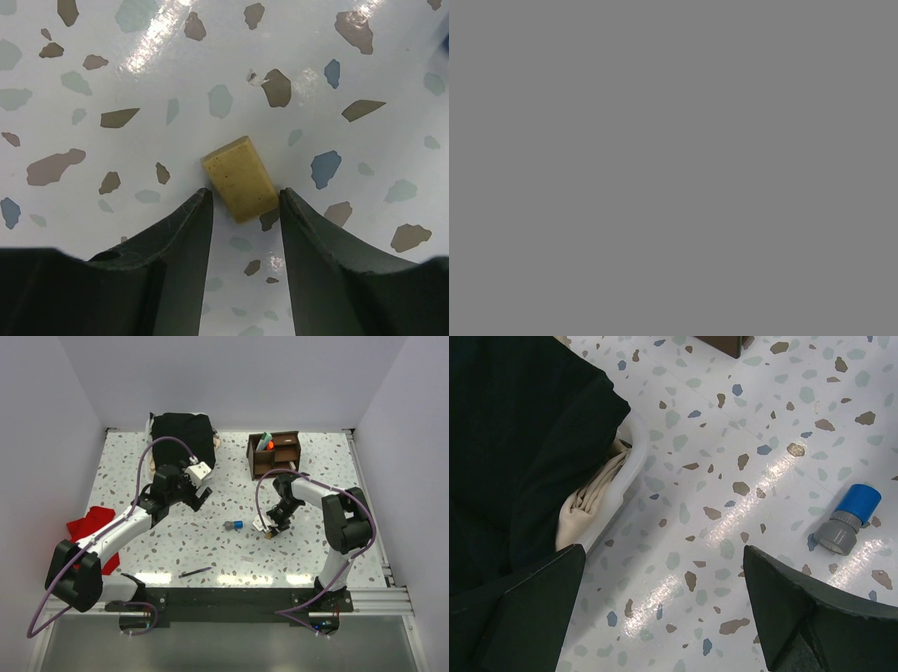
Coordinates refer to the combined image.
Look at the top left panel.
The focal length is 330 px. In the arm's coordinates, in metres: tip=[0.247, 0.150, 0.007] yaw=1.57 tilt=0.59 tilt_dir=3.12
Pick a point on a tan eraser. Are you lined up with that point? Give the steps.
Tan eraser: at (239, 178)
Spot straight below the gripper: (244, 196)
Offset right in the picture ≈ -0.002 m
Offset up in the picture ≈ 0.011 m
Picture right, in the arm's axes = (cos(yaw), sin(yaw)) = (cos(1.57), sin(1.57)) = (0.001, 1.000)
Picture up, in the arm's axes = (-sin(yaw), cos(yaw)) = (-1.000, 0.001)
Move = offset right · picture right + offset up · picture up = -0.002 · (0.001, 1.000) + 0.011 · (-1.000, 0.001) = (-0.011, -0.002) m
New position = tip + move = (0.247, 0.150) + (-0.011, -0.002) = (0.236, 0.148) m
Length of the move = √((-0.011)² + (-0.002)²) = 0.011 m
Lined up (within 0.02 m)? 0.011 < 0.02, so yes
